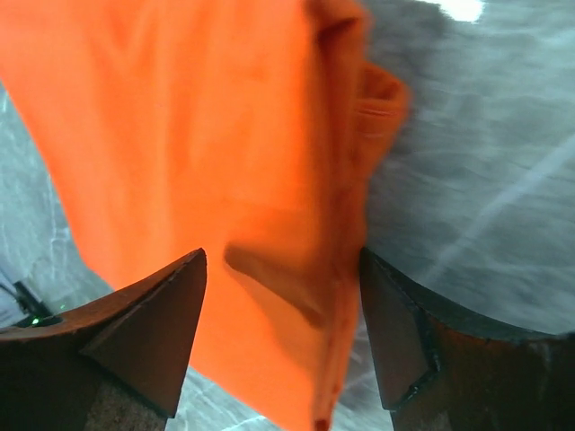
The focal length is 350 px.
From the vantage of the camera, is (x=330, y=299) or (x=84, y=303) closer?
(x=330, y=299)

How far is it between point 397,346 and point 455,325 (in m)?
0.024

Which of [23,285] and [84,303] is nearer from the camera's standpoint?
[84,303]

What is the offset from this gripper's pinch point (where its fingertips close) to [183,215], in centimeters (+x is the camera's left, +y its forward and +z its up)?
(4.5, 1.2, 1.8)

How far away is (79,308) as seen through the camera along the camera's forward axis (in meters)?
0.084

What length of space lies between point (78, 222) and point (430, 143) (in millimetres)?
251

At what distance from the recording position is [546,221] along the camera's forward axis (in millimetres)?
104

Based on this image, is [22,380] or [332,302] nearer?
[22,380]

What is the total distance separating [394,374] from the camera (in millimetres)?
95

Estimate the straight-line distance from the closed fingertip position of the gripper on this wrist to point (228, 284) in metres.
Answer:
0.028

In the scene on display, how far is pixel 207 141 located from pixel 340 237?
0.063 metres

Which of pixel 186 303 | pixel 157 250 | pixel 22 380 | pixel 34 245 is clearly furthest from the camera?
pixel 34 245

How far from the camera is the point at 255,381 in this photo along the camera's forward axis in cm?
17.6

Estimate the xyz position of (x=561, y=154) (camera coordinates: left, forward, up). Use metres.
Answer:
(-0.073, 0.096, 0.016)

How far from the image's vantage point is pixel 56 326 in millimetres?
69

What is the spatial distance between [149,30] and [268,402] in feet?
0.590

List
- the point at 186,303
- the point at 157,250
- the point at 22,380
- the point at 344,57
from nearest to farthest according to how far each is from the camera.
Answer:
the point at 22,380 → the point at 344,57 → the point at 186,303 → the point at 157,250

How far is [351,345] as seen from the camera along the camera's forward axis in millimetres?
171

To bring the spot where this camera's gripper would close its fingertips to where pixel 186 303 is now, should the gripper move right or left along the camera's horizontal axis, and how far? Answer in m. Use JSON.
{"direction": "left", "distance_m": 0.031}

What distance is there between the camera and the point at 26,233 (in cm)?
47.6

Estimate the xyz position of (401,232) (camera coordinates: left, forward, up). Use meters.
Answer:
(-0.041, 0.135, -0.007)

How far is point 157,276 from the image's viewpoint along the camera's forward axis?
111 millimetres

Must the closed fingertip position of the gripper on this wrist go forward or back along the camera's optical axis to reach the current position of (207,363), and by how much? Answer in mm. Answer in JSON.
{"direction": "forward", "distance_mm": 48}

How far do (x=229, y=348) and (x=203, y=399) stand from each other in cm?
18.8

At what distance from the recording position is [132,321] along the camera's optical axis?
8.1 centimetres

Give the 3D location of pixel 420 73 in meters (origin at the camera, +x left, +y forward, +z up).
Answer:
(-0.039, 0.109, 0.044)

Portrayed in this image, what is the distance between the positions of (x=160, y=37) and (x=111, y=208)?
116mm
